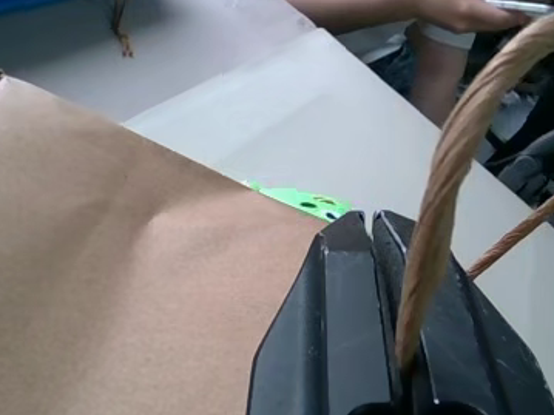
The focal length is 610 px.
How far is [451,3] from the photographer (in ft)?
2.169

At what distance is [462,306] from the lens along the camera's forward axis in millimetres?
68

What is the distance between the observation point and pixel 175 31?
0.485 m

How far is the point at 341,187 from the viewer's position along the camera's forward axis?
1.553ft

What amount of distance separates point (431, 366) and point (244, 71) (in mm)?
466

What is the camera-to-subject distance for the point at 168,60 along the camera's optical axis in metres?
0.455

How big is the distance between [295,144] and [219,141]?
0.075 meters

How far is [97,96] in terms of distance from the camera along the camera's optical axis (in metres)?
0.385

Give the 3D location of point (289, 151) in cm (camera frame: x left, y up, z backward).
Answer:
(-1.0, 4.3, -46.6)

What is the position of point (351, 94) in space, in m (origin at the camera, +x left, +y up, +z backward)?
(-0.074, 0.113, -0.600)

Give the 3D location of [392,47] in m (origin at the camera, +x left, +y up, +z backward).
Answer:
(-0.178, 0.248, -0.920)

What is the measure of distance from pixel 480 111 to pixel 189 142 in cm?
35.8

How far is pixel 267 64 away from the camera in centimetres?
53.8

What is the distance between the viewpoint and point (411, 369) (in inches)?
2.50

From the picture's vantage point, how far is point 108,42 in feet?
1.400

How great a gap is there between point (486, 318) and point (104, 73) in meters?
0.377

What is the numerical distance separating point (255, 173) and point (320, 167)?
0.240 feet

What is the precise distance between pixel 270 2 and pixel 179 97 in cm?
26.3
